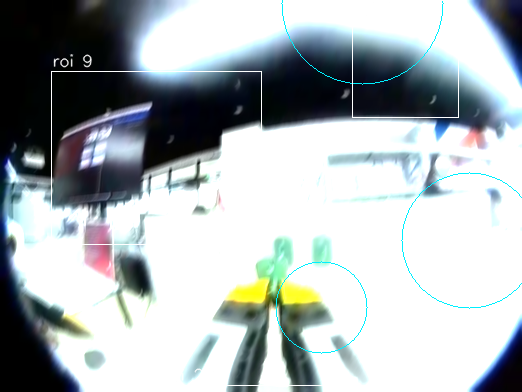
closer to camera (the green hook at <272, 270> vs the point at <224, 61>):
The green hook at <272, 270>.
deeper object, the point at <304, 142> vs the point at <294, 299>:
The point at <304, 142>.
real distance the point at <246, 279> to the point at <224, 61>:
7 feet.
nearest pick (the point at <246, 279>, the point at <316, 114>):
The point at <246, 279>.
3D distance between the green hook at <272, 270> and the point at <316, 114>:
10 feet.
